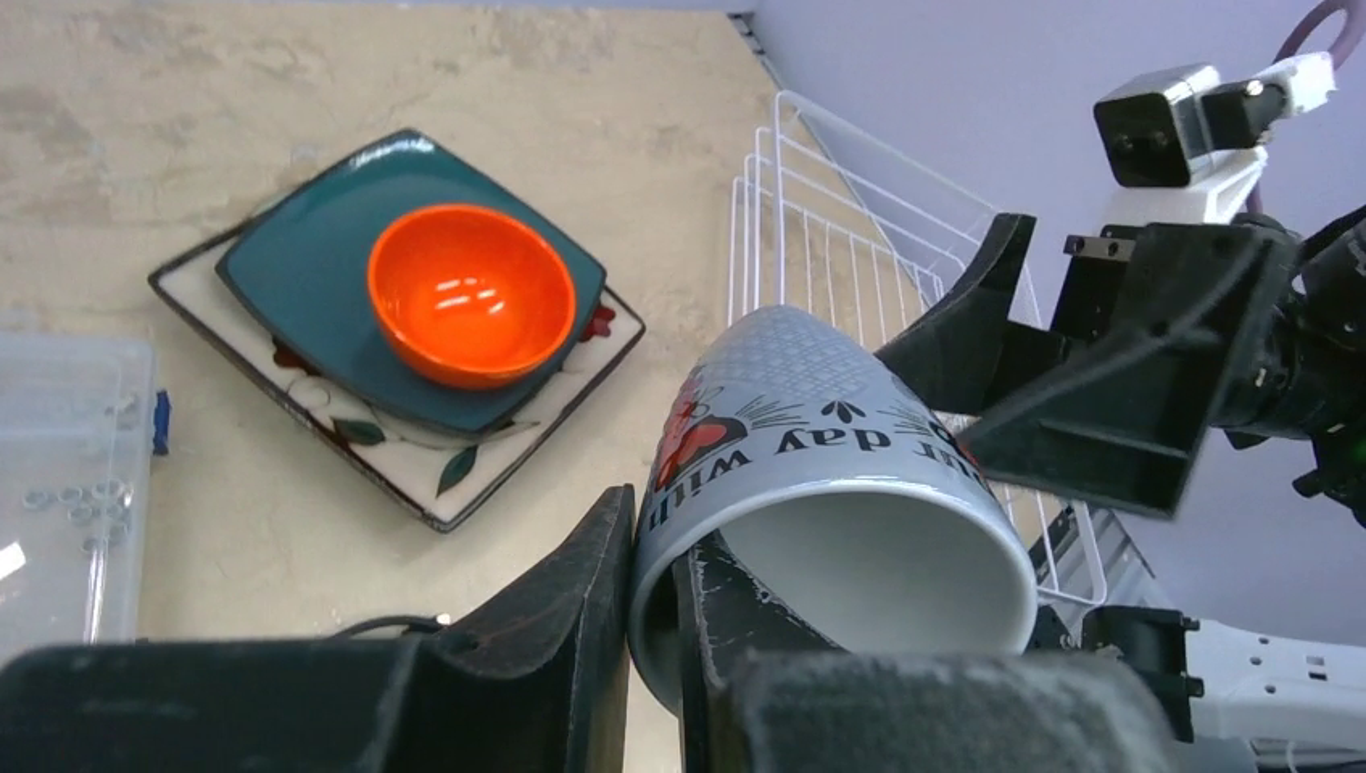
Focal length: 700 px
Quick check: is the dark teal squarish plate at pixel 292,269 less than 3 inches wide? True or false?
false

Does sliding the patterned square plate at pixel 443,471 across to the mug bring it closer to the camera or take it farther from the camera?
closer

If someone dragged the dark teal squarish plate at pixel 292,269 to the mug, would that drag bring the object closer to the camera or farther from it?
closer

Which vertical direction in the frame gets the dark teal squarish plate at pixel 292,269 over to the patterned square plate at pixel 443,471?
down

